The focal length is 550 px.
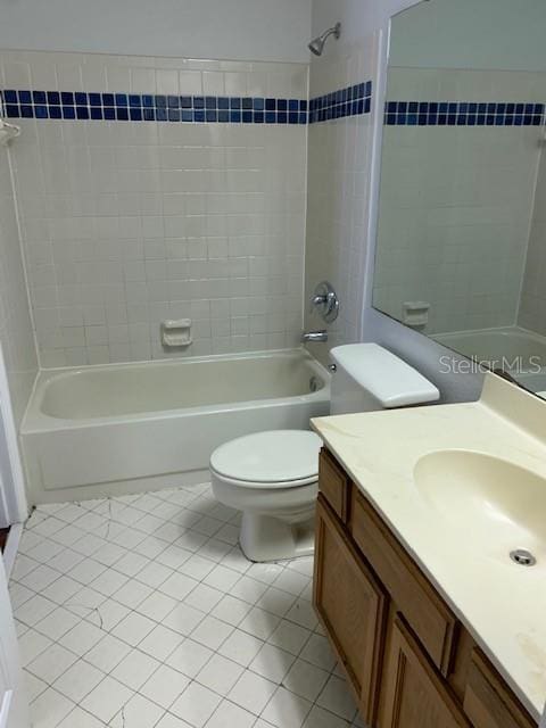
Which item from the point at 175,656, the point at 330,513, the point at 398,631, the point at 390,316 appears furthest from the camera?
the point at 390,316

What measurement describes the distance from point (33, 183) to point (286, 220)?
1241mm

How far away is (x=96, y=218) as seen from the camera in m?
2.66

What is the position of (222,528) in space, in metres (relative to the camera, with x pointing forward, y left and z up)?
(2.21, 0.20, -0.66)

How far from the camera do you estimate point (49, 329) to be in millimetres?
2770

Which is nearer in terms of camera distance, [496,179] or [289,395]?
[496,179]

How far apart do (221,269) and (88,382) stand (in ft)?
3.01

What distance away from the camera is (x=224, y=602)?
1832 millimetres

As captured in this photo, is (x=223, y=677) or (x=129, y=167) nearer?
(x=223, y=677)

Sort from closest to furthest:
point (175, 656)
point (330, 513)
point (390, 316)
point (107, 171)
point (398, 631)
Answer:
point (398, 631) → point (330, 513) → point (175, 656) → point (390, 316) → point (107, 171)

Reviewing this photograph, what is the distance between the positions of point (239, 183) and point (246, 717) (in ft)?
7.51

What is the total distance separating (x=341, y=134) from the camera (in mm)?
2373

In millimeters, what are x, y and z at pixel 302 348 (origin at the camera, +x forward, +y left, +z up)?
(3135, -167, 88)

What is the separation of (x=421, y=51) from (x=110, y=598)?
212 centimetres

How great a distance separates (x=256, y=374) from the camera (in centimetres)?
307

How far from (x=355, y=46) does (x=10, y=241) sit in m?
1.68

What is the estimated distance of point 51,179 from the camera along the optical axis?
2562 mm

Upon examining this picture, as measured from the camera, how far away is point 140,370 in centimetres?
292

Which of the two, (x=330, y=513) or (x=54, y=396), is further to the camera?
(x=54, y=396)

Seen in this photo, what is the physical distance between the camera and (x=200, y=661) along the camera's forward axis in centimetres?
161

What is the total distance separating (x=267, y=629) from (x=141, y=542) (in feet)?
2.16

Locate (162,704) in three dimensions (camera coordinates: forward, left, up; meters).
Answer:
(1.48, 0.30, -0.93)

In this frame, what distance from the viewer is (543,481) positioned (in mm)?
1161
